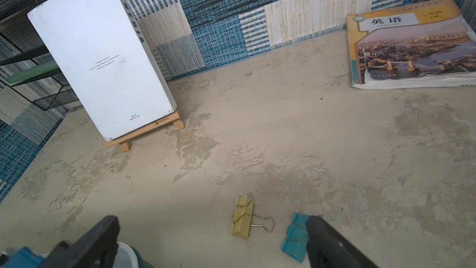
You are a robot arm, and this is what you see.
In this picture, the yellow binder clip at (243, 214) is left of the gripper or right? Right, judging by the image.
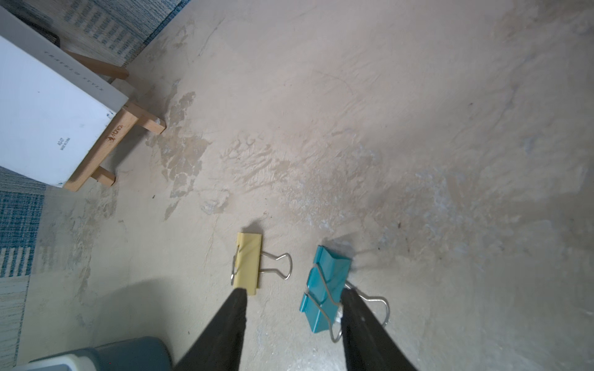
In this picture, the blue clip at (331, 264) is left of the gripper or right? Right, judging by the image.
